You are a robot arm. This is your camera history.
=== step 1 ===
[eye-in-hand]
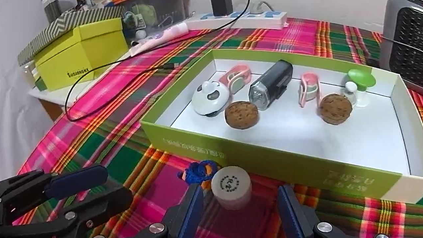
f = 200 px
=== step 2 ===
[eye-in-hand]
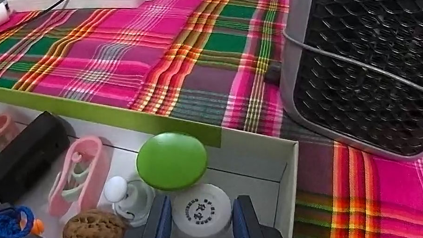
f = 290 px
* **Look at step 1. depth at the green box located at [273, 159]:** 12.9 cm.
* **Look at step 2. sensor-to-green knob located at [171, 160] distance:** 13.0 cm.
